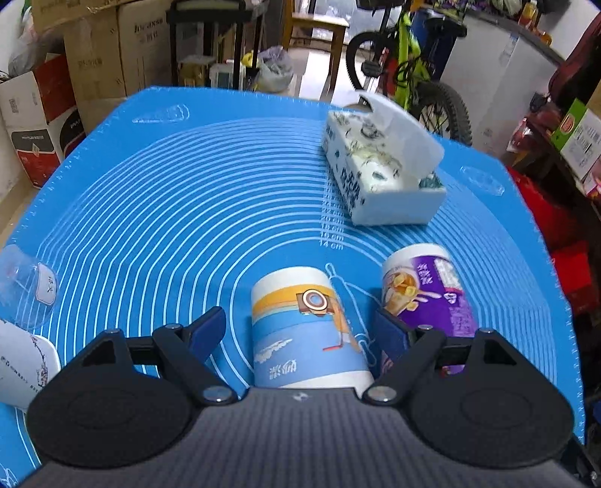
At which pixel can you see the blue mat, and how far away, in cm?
(169, 210), 22.9 cm

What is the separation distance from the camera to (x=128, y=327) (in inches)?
6.43

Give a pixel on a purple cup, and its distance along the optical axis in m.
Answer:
(432, 300), 0.145 m

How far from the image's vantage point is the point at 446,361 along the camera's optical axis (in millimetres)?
88

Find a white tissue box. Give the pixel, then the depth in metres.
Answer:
(379, 173), 0.221 metres

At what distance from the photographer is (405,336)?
0.102 meters

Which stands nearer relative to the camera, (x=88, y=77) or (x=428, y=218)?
(x=428, y=218)

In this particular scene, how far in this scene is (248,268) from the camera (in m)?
0.208

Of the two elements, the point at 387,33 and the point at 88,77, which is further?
the point at 387,33

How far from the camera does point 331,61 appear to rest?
4.864 ft

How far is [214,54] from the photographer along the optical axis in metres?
0.796

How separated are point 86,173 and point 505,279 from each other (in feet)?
1.566

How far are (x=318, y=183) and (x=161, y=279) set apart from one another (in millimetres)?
173

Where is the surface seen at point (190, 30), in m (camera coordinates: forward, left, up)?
(0.601, 0.330, 0.635)

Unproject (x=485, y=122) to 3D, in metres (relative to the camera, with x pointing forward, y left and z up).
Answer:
(0.968, -0.820, 0.545)

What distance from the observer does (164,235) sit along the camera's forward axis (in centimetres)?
21.3

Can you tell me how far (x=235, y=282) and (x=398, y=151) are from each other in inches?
6.95

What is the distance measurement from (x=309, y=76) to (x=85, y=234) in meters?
1.827

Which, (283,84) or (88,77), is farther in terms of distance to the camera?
(283,84)

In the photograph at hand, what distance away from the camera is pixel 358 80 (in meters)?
1.378

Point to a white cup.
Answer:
(23, 364)

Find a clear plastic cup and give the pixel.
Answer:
[26, 285]
